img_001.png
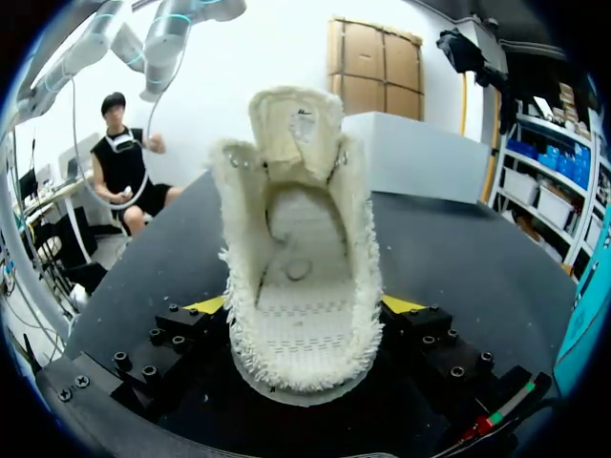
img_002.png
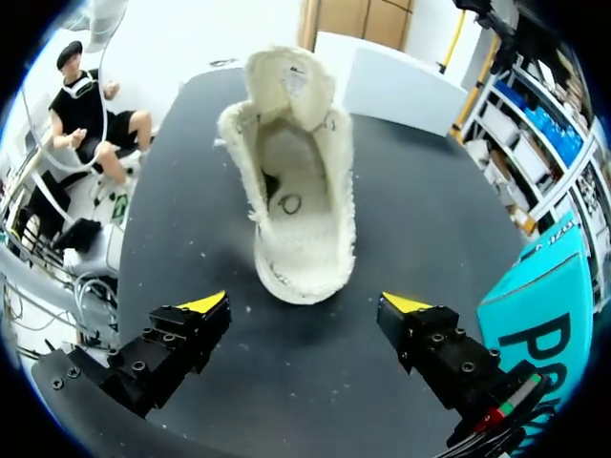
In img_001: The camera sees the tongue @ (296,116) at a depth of 14.0 cm.
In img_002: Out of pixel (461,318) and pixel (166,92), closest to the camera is pixel (461,318).
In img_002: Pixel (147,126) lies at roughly 86.4 cm from the camera.
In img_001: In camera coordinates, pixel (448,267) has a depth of 16.0 cm.
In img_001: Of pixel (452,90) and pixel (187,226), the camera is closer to pixel (187,226).
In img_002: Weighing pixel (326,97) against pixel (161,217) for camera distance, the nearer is pixel (326,97).
